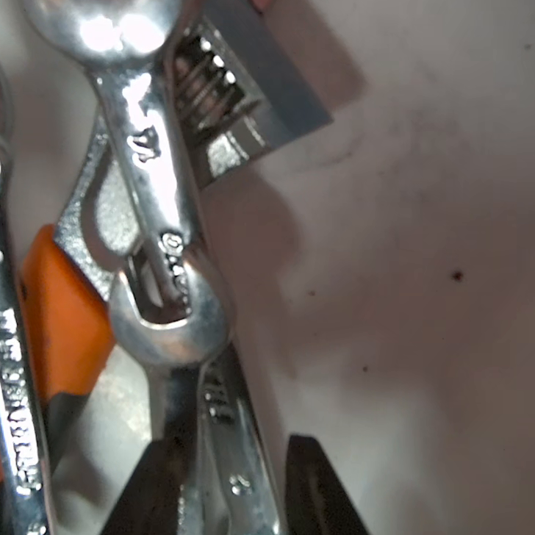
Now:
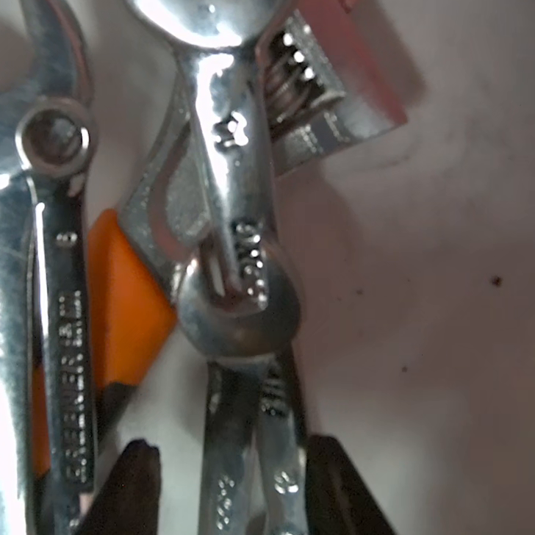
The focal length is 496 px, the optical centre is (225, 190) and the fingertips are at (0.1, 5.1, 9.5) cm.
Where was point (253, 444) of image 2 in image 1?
[206, 449]
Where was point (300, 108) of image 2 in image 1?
[223, 113]
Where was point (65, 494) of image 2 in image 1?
[21, 501]
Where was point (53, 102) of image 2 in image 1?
out of view
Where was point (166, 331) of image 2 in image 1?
[110, 341]
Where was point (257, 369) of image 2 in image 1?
[197, 376]
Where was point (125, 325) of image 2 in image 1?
[65, 336]
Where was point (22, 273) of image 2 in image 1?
out of view
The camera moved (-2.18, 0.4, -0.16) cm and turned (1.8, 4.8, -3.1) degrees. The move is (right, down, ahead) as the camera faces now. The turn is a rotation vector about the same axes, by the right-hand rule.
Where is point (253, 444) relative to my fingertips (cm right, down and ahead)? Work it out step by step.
Same point in image 1: (206, 449)
Lens distortion: small
Corrected for the turn = (206, 449) rotated by (-1.8, -4.8, 3.1) degrees = (149, 469)
Disparity in x = 149 - 253 = -104 px
Pixels from centre = 149 - 225 = -76 px
Depth = (focal length * move right - pixels from centre * move ahead) / disparity = (496 * (-2.18) - (-76) * (-0.16)) / (-104) = (-1081.28 - 12.16) / (-104) = -1093.44 / (-104) = 10.5 cm
Right of the camera ~ 0.6 cm
Down from the camera ~ 5.0 cm
Offset = (right, down, depth) - fingertips = (0.6, 5.0, 10.5) - (0.1, 5.1, 9.5) = (0.5, -0.1, 1.0) cm
Would closing now pinch that exact spot? maybe
